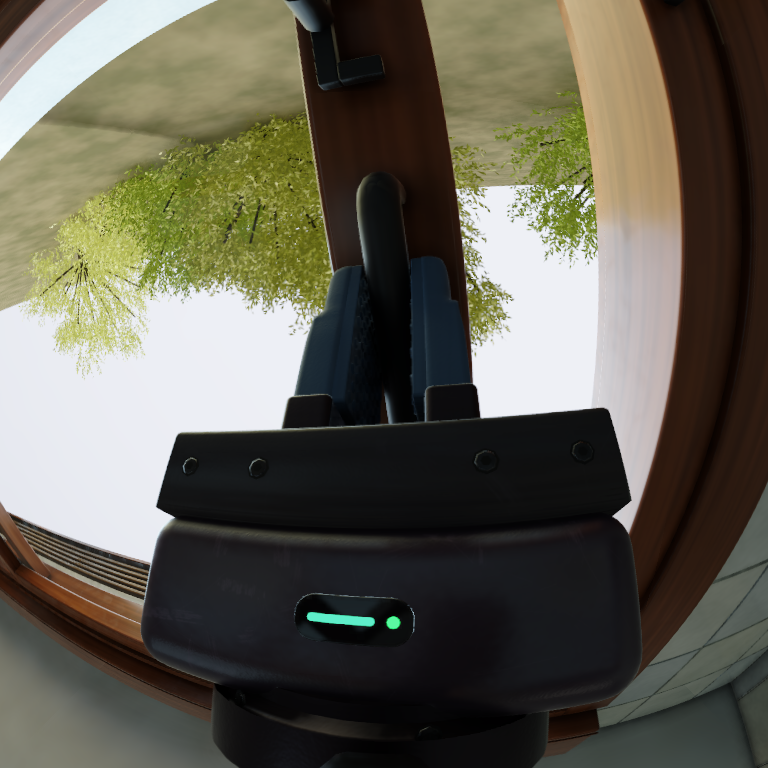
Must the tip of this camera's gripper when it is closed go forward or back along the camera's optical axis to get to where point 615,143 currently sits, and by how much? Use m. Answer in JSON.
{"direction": "forward", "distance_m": 0.034}

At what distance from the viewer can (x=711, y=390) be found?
0.498 feet

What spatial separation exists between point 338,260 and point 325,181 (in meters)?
0.03

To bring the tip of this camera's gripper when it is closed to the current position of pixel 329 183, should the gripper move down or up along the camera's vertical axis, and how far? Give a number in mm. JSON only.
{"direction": "up", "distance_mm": 53}

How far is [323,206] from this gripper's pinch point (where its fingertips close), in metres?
0.06

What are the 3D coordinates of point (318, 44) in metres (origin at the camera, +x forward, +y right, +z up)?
(0.095, -0.024, 0.123)

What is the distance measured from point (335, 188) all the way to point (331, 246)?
0.080 feet

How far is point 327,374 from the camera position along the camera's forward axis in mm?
89

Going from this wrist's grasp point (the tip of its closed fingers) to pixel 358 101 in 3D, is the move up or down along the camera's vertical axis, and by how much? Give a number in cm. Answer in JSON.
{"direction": "up", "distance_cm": 8.4}

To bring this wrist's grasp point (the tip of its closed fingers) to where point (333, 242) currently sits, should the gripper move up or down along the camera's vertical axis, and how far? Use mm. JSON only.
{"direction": "up", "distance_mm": 30}

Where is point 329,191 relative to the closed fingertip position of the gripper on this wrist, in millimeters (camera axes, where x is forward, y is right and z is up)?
(8, -26, 50)

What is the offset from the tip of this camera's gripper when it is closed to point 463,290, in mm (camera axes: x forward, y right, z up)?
(19, 28, 10)

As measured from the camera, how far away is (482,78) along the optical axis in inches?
105.15

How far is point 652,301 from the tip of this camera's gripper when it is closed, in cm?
14.9

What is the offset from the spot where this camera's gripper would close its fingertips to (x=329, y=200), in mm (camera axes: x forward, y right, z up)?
(10, -26, 46)

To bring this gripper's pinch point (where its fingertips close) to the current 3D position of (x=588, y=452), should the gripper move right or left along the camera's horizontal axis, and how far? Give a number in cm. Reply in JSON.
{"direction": "right", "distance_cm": 3.2}

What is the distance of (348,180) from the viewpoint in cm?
13.4

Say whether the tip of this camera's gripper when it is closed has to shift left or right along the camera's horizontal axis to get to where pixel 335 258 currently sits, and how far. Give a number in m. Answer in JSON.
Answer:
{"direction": "left", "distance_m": 0.024}

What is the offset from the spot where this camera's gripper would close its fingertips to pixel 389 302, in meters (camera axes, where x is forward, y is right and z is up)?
(-0.017, -0.003, -0.003)
